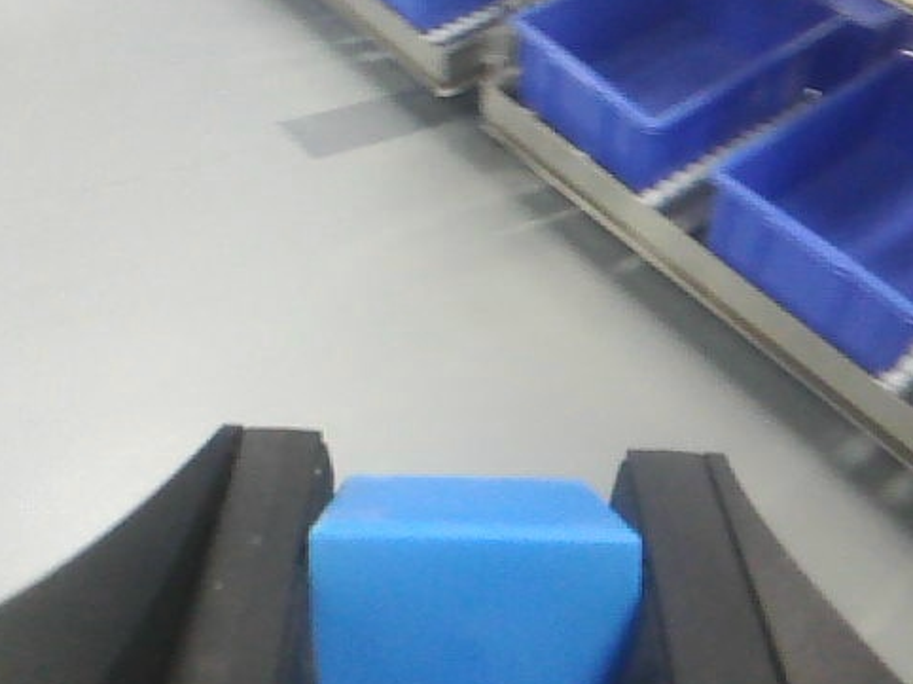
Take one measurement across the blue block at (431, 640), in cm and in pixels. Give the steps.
True span ≈ 3.4 cm
Edge pixels: (316, 637), (624, 646)
Span in pixels = sqrt((624 - 316)^2 + (646 - 637)^2) = 308 px
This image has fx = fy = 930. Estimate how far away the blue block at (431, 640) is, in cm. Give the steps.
Distance from the camera = focal length * true span / span in pixels = 930 * 3.4 / 308 = 10.3 cm
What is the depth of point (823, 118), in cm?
144.4
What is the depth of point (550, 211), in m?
1.758
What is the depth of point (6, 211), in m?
1.600
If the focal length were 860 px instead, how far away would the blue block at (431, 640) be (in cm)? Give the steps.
Distance from the camera = focal length * true span / span in pixels = 860 * 3.4 / 308 = 9.5 cm
